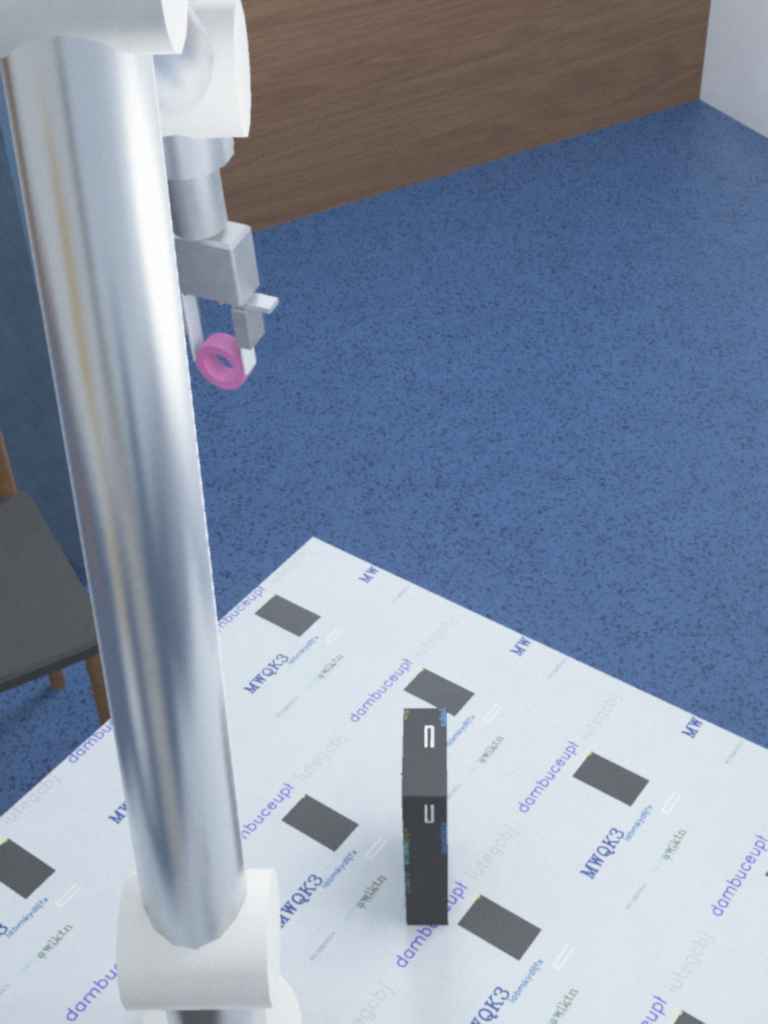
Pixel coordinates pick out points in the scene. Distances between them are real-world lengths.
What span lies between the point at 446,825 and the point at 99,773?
1.320ft

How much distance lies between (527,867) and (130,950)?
41.3 cm

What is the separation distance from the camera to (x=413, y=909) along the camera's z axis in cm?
124.0

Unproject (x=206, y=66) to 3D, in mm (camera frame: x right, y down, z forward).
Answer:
(-123, -309, 996)

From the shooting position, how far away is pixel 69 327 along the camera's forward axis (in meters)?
0.776

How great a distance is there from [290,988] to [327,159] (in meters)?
3.011

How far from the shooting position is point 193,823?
0.964m

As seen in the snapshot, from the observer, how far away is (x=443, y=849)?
3.882ft

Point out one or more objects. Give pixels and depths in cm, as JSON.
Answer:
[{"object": "box", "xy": [425, 815], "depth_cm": 115.5}]

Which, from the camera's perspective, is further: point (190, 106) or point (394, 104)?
point (394, 104)

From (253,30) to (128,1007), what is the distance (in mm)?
2949

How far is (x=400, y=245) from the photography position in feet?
12.491

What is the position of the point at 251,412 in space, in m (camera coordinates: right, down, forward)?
(-0.301, -0.226, 3.263)

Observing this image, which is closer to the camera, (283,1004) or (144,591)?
(144,591)

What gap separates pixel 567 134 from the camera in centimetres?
423.8

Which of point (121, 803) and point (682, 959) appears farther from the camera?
point (121, 803)

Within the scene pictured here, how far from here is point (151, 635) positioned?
2.881ft

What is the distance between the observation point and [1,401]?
2.702 metres
